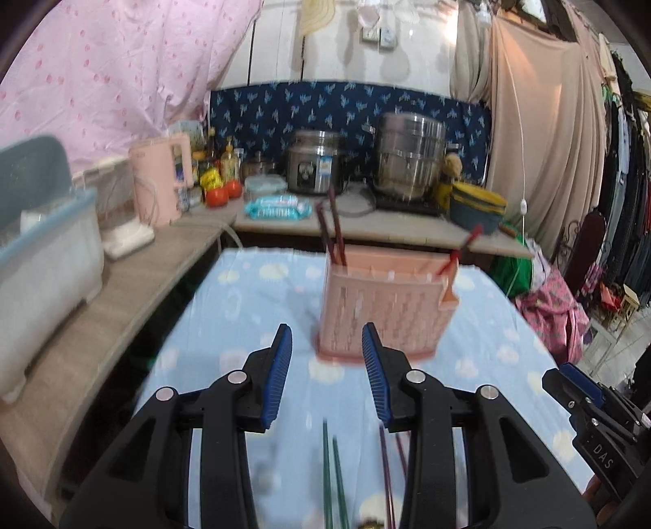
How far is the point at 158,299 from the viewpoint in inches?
13.70

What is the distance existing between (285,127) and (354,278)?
1091 millimetres

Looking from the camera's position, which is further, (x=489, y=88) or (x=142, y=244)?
(x=489, y=88)

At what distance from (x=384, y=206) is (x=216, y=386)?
887 millimetres

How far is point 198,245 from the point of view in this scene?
19.93 inches

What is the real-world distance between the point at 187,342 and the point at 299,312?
0.629 feet

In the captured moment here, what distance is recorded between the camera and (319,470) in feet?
0.65

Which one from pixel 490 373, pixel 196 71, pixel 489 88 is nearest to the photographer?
pixel 490 373

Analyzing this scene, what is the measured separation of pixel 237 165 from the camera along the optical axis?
1010 mm

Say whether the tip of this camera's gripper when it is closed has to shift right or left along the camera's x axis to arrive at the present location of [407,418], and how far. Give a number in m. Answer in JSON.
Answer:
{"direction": "right", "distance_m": 0.025}

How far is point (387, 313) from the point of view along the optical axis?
28.8 cm

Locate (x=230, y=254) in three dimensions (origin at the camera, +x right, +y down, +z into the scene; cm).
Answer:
(-22.7, -2.3, 56.1)

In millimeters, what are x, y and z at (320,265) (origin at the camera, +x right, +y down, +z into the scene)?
(-13, 3, 553)

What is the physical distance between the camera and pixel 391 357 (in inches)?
3.58

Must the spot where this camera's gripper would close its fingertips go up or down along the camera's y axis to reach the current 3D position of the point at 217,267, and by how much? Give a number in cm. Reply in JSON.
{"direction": "up", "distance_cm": 2.7}

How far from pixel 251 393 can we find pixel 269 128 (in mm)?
1270

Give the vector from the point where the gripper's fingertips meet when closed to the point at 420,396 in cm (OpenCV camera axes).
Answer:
(3.0, 0.7, -6.3)

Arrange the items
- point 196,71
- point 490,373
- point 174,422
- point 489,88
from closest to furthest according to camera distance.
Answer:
point 174,422 → point 490,373 → point 196,71 → point 489,88

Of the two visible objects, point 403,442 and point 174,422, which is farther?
point 403,442

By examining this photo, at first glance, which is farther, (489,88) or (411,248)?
(489,88)

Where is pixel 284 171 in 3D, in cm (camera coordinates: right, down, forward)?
(-20.1, -44.8, 114.8)

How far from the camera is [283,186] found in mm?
847

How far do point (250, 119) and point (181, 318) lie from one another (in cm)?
108.0

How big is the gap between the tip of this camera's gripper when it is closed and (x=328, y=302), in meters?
0.16

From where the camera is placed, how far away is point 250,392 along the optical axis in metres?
0.07

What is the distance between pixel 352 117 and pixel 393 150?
15.25 inches

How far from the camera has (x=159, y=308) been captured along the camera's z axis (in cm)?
37.7
